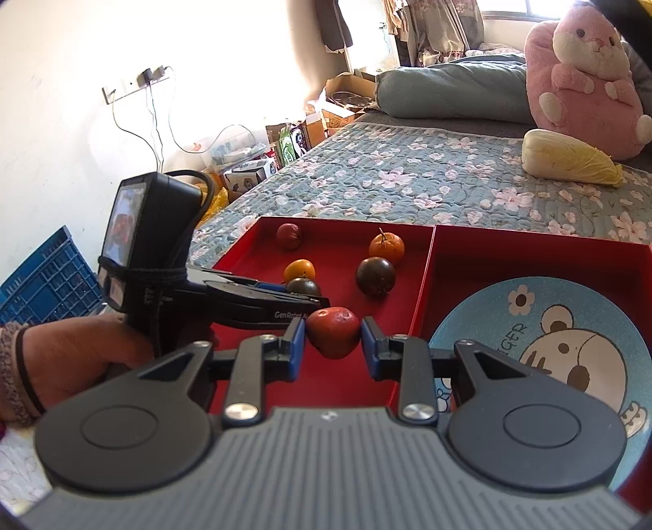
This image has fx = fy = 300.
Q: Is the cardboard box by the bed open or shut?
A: Open
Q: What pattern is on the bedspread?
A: The bedspread has a floral pattern with pale flowers and leaves.
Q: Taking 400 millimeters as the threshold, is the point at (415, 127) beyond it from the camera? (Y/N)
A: Y
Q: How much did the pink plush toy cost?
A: The photo can't show what the plush toy cost.
